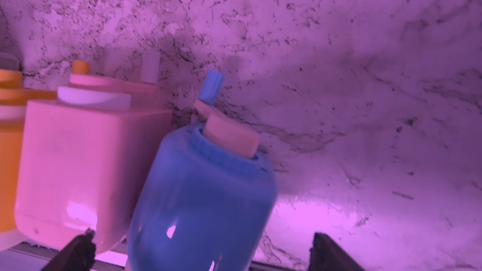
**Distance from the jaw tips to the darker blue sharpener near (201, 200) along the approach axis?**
0.014 m

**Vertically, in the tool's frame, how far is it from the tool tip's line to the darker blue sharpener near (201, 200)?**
0.010 m up

